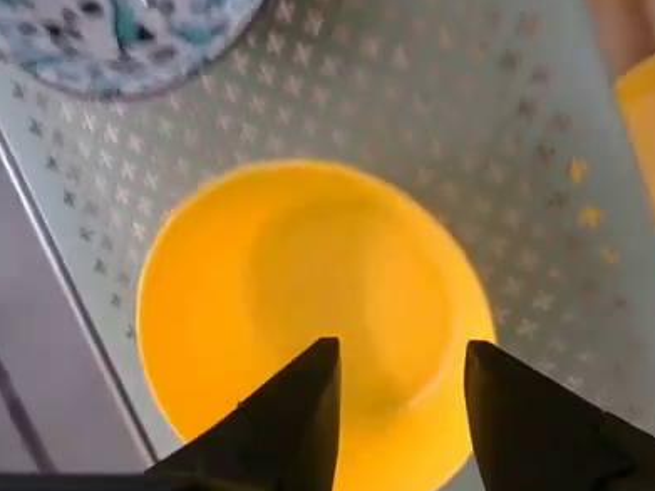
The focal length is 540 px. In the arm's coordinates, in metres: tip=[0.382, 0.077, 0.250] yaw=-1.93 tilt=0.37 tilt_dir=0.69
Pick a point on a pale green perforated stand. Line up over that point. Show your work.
Pale green perforated stand: pixel (525, 186)
Going straight down, the gripper lands at: (469, 294)
Error right in the image ≈ 0.016 m
Error up in the image ≈ 0.036 m
Image right, in the arm's axes = (cos(yaw), sin(yaw)) = (cos(-1.93), sin(-1.93)) = (-0.352, -0.936)
Image up, in the arm's axes = (-sin(yaw), cos(yaw)) = (0.936, -0.352)
Move = error right × image right + error up × image up = 0.016 × (-0.352, -0.936) + 0.036 × (0.936, -0.352) = (0.028, -0.028) m
Target = tip + move = (0.382, 0.077) + (0.028, -0.028) = (0.410, 0.049) m
Length of the move = √(0.028² + (-0.028)²) = 0.040 m
Already lined up (within 0.02 m)? 0.040 ≥ 0.02, so no
